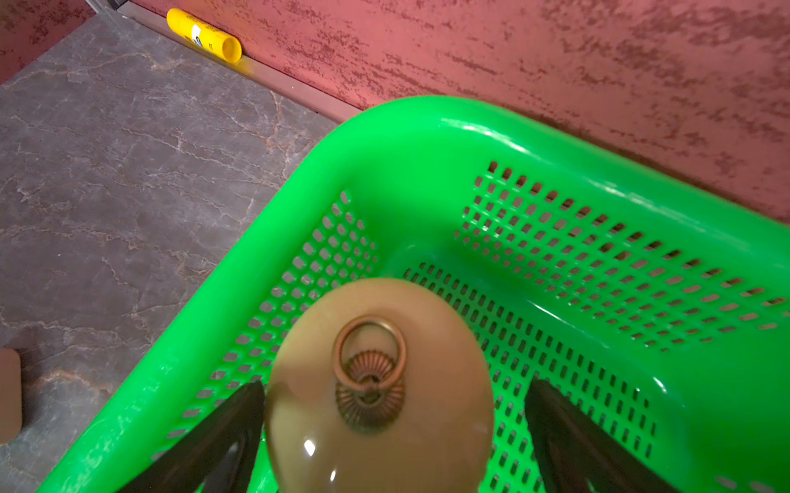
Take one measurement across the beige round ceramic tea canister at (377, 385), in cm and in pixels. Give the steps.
Actual size ≈ 7.7 cm
Endpoints: (267, 385), (491, 385)
Size in pixels = 491 - 267 = 224 px
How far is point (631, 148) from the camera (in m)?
0.174
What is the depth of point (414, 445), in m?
0.081
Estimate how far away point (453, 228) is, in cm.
18.4
